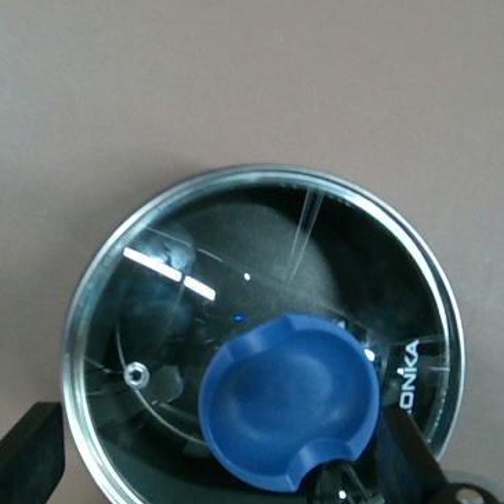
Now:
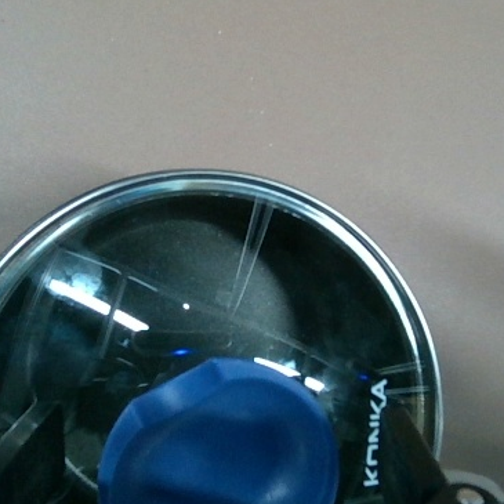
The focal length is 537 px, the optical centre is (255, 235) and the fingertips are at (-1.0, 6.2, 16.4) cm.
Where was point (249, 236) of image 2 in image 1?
[302, 219]
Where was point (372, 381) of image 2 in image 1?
[406, 344]
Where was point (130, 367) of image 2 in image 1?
[204, 325]
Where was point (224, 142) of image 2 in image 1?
[283, 137]
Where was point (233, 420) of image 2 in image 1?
[301, 359]
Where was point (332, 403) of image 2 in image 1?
[373, 356]
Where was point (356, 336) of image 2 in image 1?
[395, 305]
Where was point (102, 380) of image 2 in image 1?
[183, 333]
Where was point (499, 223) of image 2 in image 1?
out of view
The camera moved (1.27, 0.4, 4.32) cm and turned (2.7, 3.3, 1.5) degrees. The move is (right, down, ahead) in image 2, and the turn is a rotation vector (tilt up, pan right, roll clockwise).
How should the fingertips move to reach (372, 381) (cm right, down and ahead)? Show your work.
Same point in image 1: (406, 344)
Lens distortion: small
With the camera's turn undone = (406, 344) rotated by (-2.7, -3.3, -1.5) degrees = (378, 365)
Parallax in y = 365 - 381 = -16 px
Pixels from centre = 365 - 235 = 130 px
Depth = (focal length * move down - pixels from centre * move ahead) / parallax = (537 * 0.4 - 130 * 4.32) / (-16) = (214.8 - 561.6) / (-16) = -346.8 / (-16) = 21.7 cm
Right of the camera = (x - centre x) * depth / focal length = (372 - 255) * 21.7 / 537 = 4.7 cm
Down from the camera = (y - centre y) * depth / focal length = (381 - 235) * 21.7 / 537 = 5.9 cm
Offset = (right, down, depth) - fingertips = (4.7, 5.9, 21.7) - (-1.0, 6.2, 16.4) = (5.7, -0.3, 5.3) cm
Between the fingers? no
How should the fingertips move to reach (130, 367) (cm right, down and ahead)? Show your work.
Same point in image 1: (204, 325)
Lens distortion: small
With the camera's turn undone = (204, 325) rotated by (-2.7, -3.3, -1.5) degrees = (175, 354)
Parallax in x = 175 - 130 = 45 px
Pixels from centre = 175 - 255 = -80 px
Depth = (focal length * move right - pixels from centre * move ahead) / parallax = (537 * 1.27 - (-80) * 4.32) / 45 = (681.99 - (-345.6)) / 45 = 1027.59 / 45 = 22.8 cm
Right of the camera = (x - centre x) * depth / focal length = (130 - 255) * 22.8 / 537 = -5.3 cm
Down from the camera = (y - centre y) * depth / focal length = (367 - 235) * 22.8 / 537 = 5.6 cm
Offset = (right, down, depth) - fingertips = (-5.3, 5.6, 22.8) - (-1.0, 6.2, 16.4) = (-4.3, -0.6, 6.4) cm
Between the fingers? no
